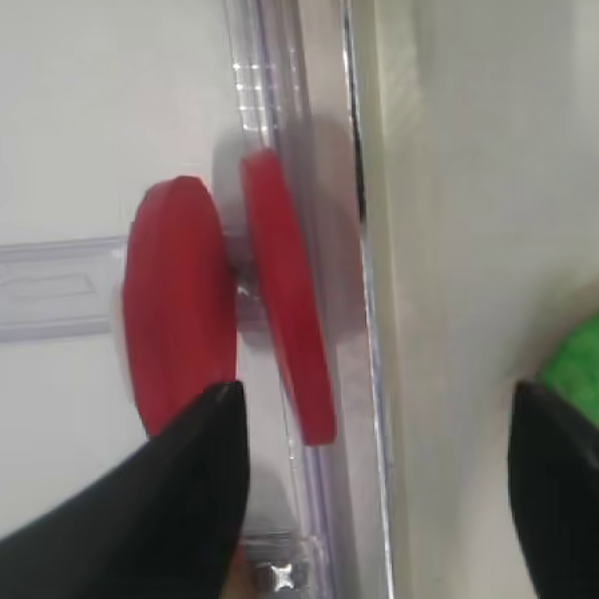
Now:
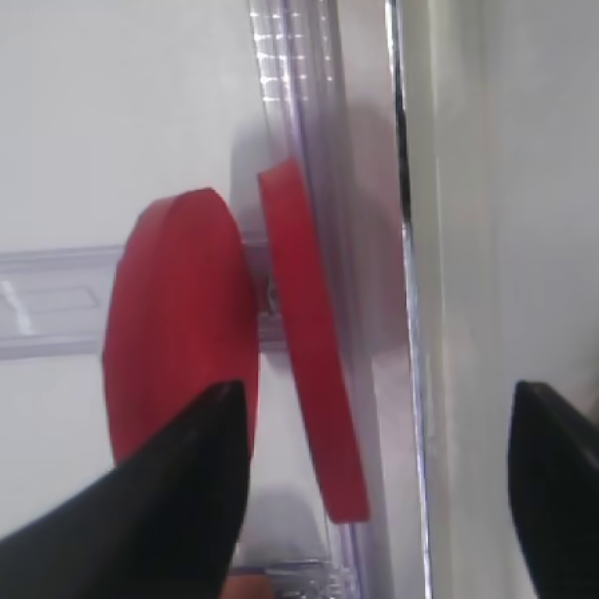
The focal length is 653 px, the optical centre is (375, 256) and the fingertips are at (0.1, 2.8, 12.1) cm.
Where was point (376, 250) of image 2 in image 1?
[337, 242]
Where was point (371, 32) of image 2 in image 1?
[329, 56]
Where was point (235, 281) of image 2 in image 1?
[218, 266]
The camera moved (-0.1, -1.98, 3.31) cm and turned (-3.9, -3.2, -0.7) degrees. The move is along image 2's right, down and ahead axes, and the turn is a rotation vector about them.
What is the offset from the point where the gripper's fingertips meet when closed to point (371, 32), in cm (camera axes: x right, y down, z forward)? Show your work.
Match in image 1: (329, 56)
Lens distortion: small
Corrected for the turn = (329, 56) rotated by (3.9, 3.2, 0.7) degrees = (368, 6)
Disparity in y = 6 - 32 = -26 px
Pixels from centre = 6 - 256 = -250 px
Depth = (focal length * move down - pixels from centre * move ahead) / disparity = (653 * (-1.98) - (-250) * 3.31) / (-26) = (-1292.94 - (-827.5)) / (-26) = -465.44 / (-26) = 17.9 cm
Right of the camera = (x - centre x) * depth / focal length = (371 - 375) * 17.9 / 653 = -0.1 cm
Down from the camera = (y - centre y) * depth / focal length = (32 - 256) * 17.9 / 653 = -6.1 cm
From the fingertips = (right, down, depth) - fingertips = (-0.1, -6.1, 17.9) - (0.1, 2.8, 12.1) = (-0.2, -8.9, 5.8) cm
Is that point where the fingertips would close? no
